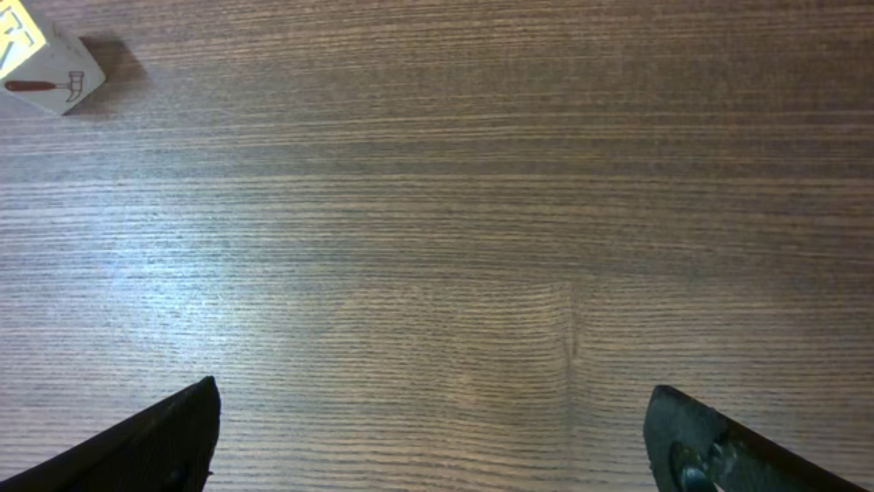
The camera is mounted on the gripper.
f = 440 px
Q: Looking at the image, how far left or right of the fingertips is the yellow-faced cube at 49,69?
(A) 0.165 m to the right
(B) 0.165 m to the left
A: (B)
Q: Does the TCP fall short of the yellow-faced cube at 49,69 after 0.26 m along its heading?
(A) Yes
(B) No
A: (B)
